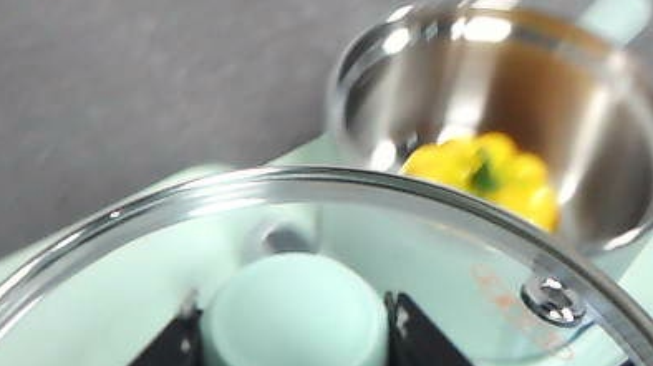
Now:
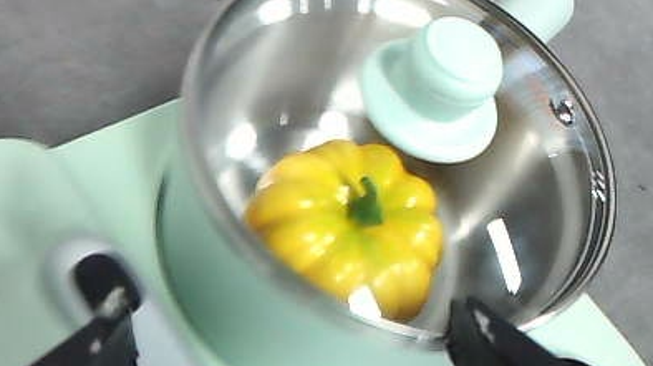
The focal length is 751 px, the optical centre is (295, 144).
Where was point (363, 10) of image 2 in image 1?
[456, 36]
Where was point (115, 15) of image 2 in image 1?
[266, 93]
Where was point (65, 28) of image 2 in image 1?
[230, 107]
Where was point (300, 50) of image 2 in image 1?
[415, 74]
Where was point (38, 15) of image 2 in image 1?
[209, 100]
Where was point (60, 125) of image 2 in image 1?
hidden
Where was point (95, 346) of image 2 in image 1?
on the gripper
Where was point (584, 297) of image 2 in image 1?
out of view
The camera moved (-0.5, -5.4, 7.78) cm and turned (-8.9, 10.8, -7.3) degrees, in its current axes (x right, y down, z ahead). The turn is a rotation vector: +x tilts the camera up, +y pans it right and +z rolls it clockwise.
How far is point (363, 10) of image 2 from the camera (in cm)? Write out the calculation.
Same point in image 1: (456, 36)
Lens distortion: small
Corrected for the turn = (456, 36) rotated by (8.9, -10.8, 7.3) degrees = (335, -70)
Shift in y = -70 - 10 = -80 px
Pixels from centre = -70 - 144 = -214 px
Depth = (focal length · move down - pixels from centre · move ahead) / shift = (751 · (-5.4) - (-214) · 7.78) / (-80) = (-4055.4 - (-1664.92)) / (-80) = -2390.48 / (-80) = 29.9 cm
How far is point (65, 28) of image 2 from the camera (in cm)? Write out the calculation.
Same point in image 1: (230, 107)
Lens distortion: small
Corrected for the turn = (230, 107) rotated by (8.9, -10.8, 7.3) degrees = (94, -33)
Shift in y = -33 - 28 = -61 px
Pixels from centre = -33 - 144 = -177 px
Depth = (focal length · move down - pixels from centre · move ahead) / shift = (751 · (-5.4) - (-177) · 7.78) / (-61) = (-4055.4 - (-1377.06)) / (-61) = -2678.34 / (-61) = 43.9 cm
